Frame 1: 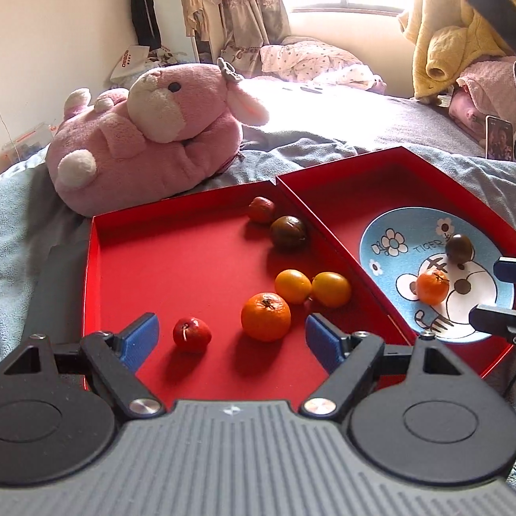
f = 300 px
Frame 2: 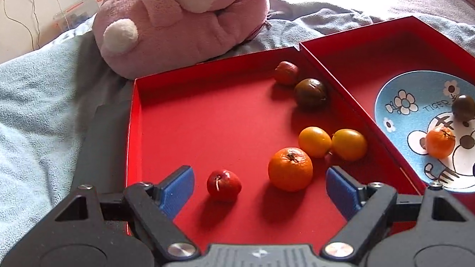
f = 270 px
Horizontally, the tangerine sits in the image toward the right.
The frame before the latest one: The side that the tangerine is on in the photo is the right.
